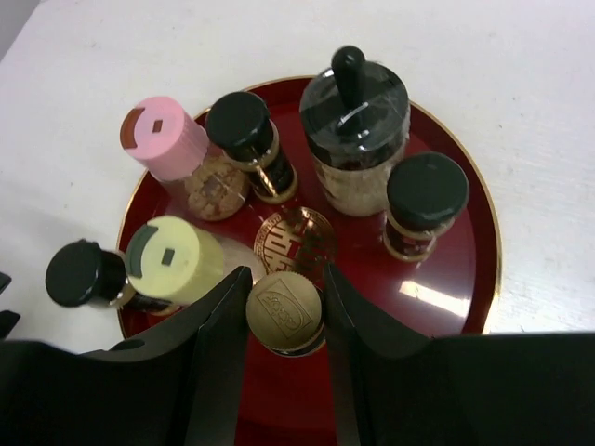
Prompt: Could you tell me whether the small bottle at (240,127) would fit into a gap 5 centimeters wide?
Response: yes

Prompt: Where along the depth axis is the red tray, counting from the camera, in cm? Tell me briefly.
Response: 27.0 centimeters from the camera.

